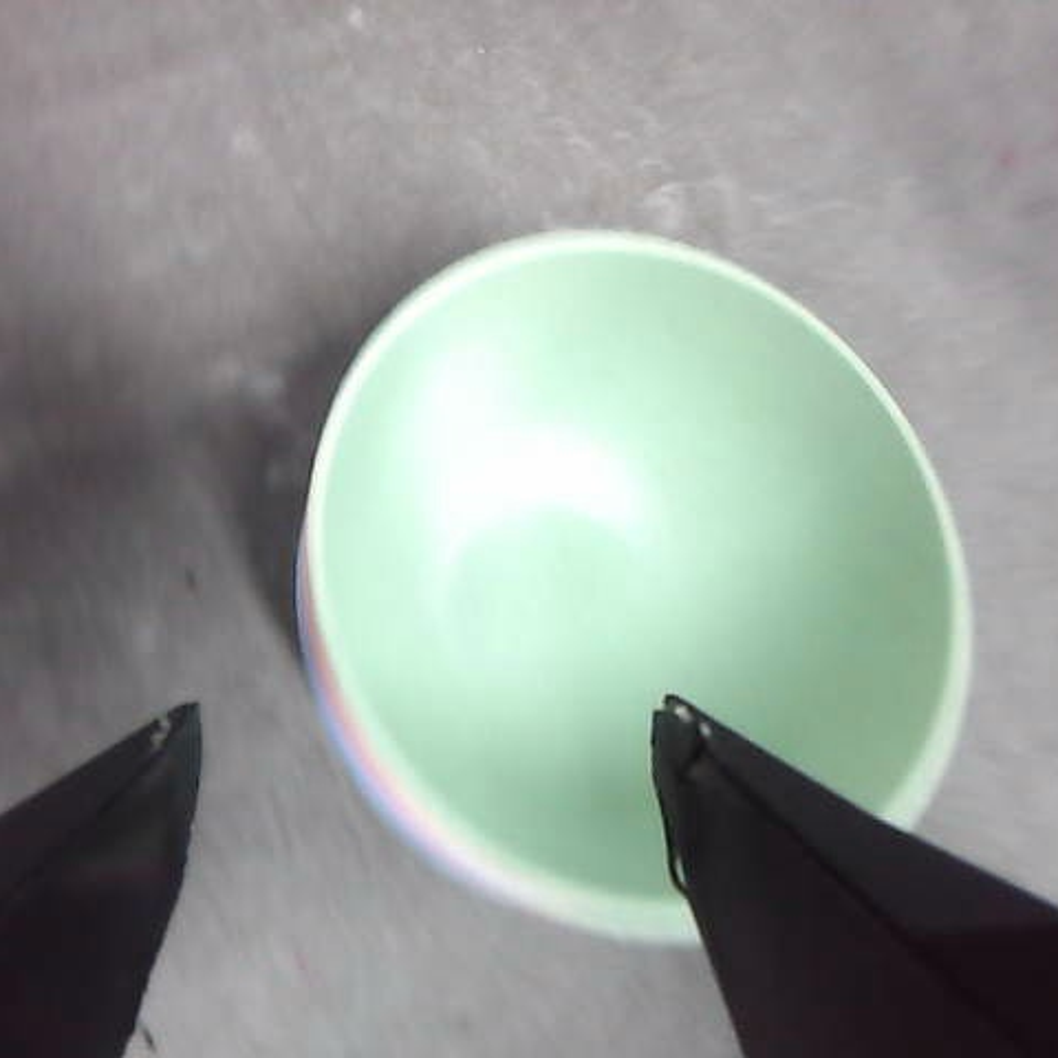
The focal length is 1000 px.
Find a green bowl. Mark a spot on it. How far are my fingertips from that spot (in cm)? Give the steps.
Where the fingertips would meet: at (430, 732), depth ≈ 13.3 cm
Green bowl: at (613, 483), depth ≈ 30.7 cm
Forward = object depth - fingertip depth = 30.7 - 13.3 = 17.4 cm
Right of the fingertips ≈ 5.6 cm
Down from the fingertips ≈ -4.1 cm
Distance = sqrt(forward^2 + right^2 + down^2) = sqrt(17.4^2 + 5.6^2 + (-4.1)^2) = 18.7 cm
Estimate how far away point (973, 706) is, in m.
0.348
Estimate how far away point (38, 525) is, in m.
0.301
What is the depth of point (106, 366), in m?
0.321
